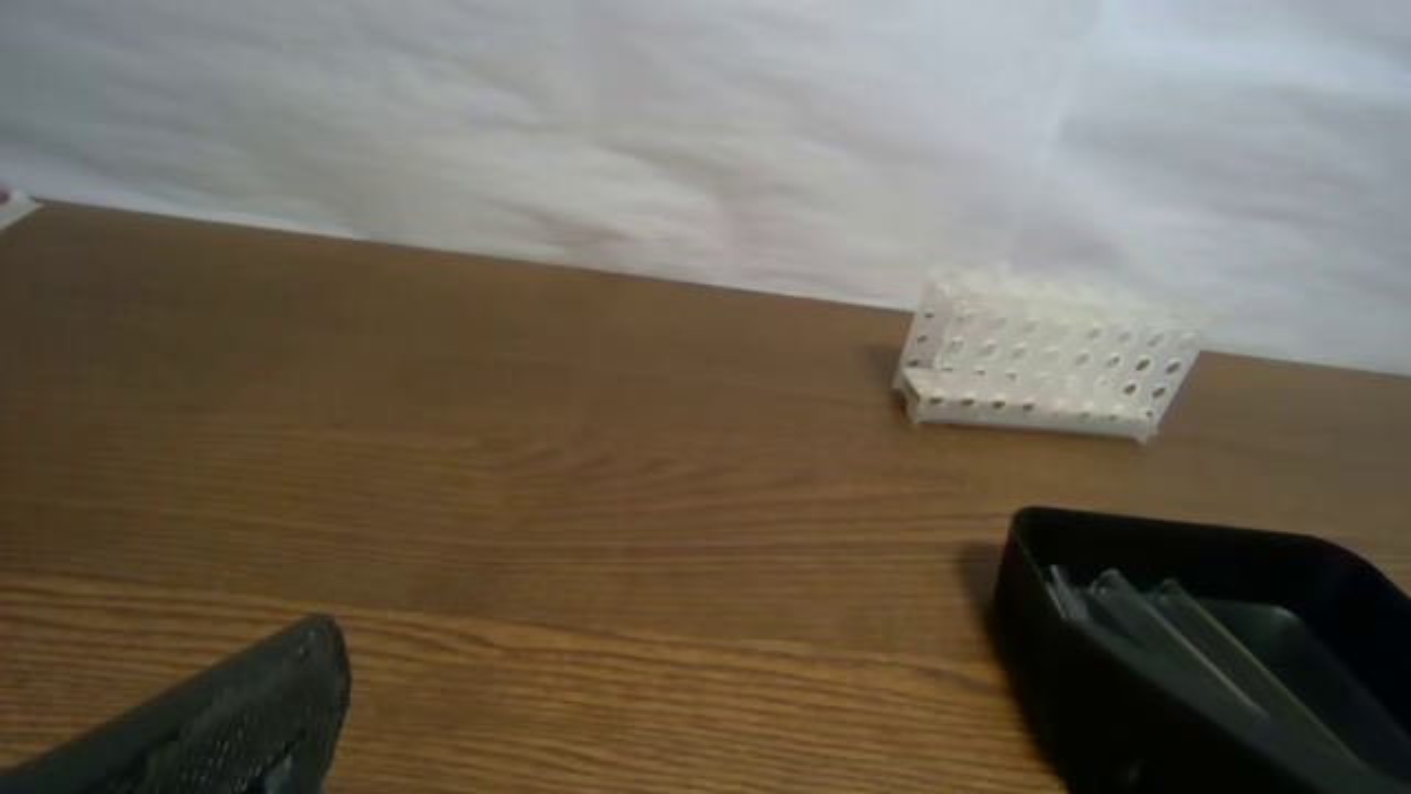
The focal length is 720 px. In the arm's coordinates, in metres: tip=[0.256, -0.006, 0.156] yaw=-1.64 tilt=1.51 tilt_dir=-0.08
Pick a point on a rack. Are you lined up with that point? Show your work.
Rack: at (1048, 360)
Going straight down, the gripper lands: below the image
Error right in the image ≈ 0.226 m
Error up in the image ≈ 0.364 m
Image right, in the arm's axes = (cos(yaw), sin(yaw)) = (cos(-1.64), sin(-1.64)) = (-0.069, -0.998)
Image up, in the arm's axes = (-sin(yaw), cos(yaw)) = (0.998, -0.069)
Move = error right * image right + error up * image up = 0.226 * (-0.069, -0.998) + 0.364 * (0.998, -0.069) = (0.348, -0.251) m
Target = tip + move = (0.256, -0.006) + (0.348, -0.251) = (0.604, -0.257) m
Length of the move = sqrt(0.348^2 + (-0.251)^2) = 0.429 m
Lined up (within 0.02 m)? 0.429 >= 0.02, so no
